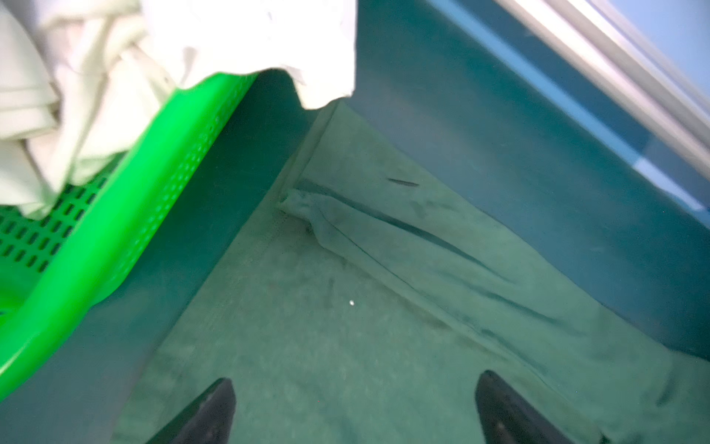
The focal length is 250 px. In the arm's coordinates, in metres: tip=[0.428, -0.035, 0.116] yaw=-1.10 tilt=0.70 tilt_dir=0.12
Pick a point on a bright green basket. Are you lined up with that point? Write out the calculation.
Bright green basket: pixel (70, 255)
Spot straight below the gripper: (310, 327)
Offset right in the image ~ -0.097 m
Offset up in the image ~ 0.041 m
Image right, in the arm's axes = (cos(yaw), sin(yaw)) = (cos(-1.10), sin(-1.10)) = (0.454, -0.891)
Image up, in the arm's axes = (-sin(yaw), cos(yaw)) = (0.891, 0.454)
Move = offset right * image right + offset up * image up = -0.097 * (0.454, -0.891) + 0.041 * (0.891, 0.454) = (-0.008, 0.105) m
Goal = tip + move = (0.428, -0.035) + (-0.008, 0.105) = (0.420, 0.070) m
Length of the move = sqrt((-0.008)**2 + 0.105**2) = 0.105 m
Lined up (within 0.02 m)? 0.105 >= 0.02, so no
